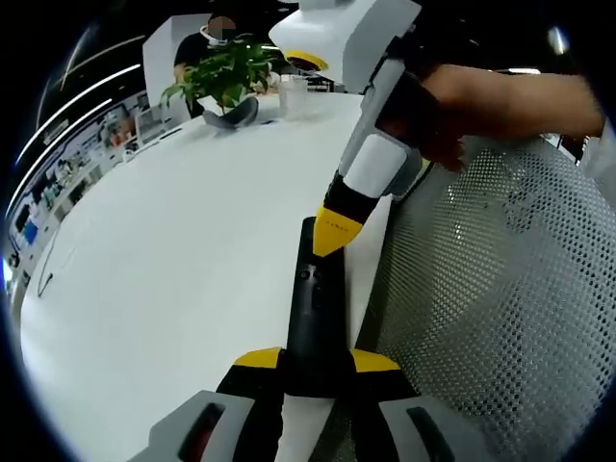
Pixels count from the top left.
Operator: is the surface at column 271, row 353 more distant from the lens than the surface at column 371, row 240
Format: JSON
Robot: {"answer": false}
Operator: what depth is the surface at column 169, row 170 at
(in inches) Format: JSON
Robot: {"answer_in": 13.2}
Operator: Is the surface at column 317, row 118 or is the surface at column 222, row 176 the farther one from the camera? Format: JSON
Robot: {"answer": "surface at column 317, row 118"}
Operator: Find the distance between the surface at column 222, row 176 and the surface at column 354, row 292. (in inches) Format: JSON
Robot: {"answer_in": 10.6}
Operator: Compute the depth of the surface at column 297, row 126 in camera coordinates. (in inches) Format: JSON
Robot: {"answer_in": 18.0}
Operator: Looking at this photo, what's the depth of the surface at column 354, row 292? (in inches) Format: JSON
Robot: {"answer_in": 6.2}
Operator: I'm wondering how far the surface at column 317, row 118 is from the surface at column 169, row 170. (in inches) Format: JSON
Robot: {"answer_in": 16.8}
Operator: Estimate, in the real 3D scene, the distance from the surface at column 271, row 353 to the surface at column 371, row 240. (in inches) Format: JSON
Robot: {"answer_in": 5.4}
